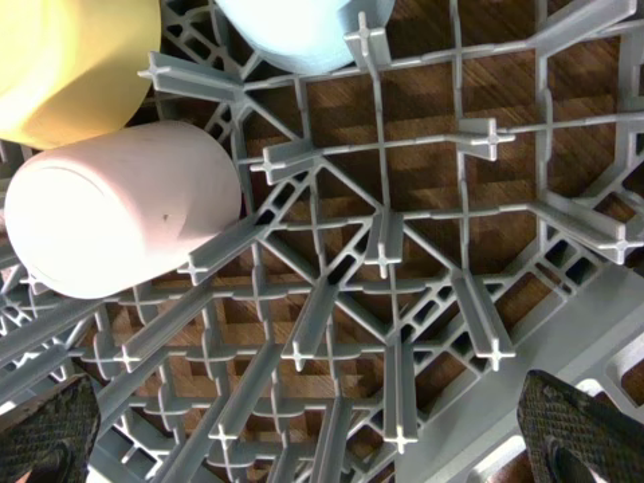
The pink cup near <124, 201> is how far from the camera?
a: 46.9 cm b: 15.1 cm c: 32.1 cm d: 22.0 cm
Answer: b
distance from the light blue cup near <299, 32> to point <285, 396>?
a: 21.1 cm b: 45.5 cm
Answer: a
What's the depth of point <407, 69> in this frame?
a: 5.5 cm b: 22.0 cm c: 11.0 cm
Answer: b
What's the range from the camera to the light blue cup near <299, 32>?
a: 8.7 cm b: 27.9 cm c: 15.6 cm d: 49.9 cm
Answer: c
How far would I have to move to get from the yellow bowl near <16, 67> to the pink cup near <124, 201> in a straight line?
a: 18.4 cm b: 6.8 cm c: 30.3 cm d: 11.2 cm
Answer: b
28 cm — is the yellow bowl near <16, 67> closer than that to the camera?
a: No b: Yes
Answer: b
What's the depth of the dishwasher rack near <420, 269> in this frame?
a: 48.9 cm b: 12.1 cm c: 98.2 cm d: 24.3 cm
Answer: d
